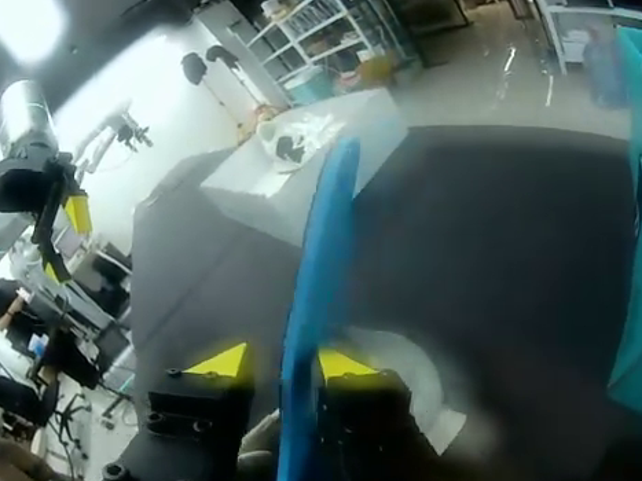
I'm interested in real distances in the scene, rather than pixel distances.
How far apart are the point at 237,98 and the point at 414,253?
4816 millimetres

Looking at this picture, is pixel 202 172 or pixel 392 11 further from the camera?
pixel 392 11

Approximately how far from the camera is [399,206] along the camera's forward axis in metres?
0.369

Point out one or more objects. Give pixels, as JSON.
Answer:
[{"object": "blue insole", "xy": [314, 250]}]

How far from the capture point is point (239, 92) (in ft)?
13.881

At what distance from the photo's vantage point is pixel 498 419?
0.488 ft

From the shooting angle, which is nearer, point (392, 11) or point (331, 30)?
point (392, 11)

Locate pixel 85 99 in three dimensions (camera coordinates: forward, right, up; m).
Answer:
(2.822, -3.360, 2.109)

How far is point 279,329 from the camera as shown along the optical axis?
332 millimetres

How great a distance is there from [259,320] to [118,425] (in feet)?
7.037

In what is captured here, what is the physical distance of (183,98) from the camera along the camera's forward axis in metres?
3.741

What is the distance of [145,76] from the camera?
3.286 metres

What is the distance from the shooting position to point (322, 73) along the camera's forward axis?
3.329m

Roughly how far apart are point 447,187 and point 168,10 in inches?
205.70

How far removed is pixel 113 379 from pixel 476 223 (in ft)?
6.944

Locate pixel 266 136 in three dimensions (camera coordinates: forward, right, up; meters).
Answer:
(0.630, -0.123, 0.239)

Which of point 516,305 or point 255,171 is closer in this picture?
point 516,305

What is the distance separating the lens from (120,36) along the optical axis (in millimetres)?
2799
